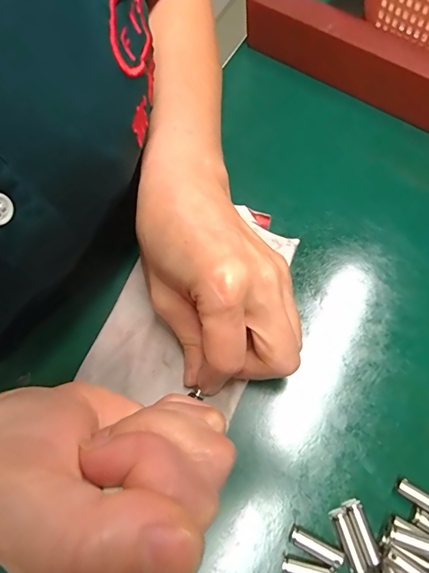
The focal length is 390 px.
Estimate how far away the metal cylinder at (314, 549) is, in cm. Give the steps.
Opposite edges: (290, 533), (343, 563)
True size ≈ 2.8 cm
Apparent size = √((343 − 290)² + (563 − 533)²) = 61 px
Distance from the camera = focal length × true size ÷ apparent size = 390 × 2.8 ÷ 61 = 17.9 cm
